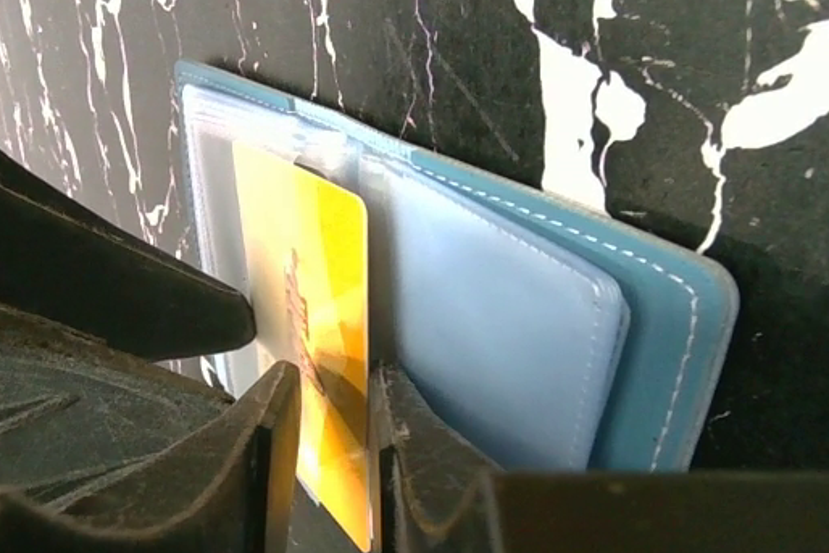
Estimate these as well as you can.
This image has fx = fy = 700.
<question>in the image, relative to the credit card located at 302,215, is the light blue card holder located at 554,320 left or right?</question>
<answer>right</answer>
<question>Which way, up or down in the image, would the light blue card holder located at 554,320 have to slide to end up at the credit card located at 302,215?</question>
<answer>up</answer>
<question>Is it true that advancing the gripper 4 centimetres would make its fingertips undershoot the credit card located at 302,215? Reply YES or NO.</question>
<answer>NO</answer>
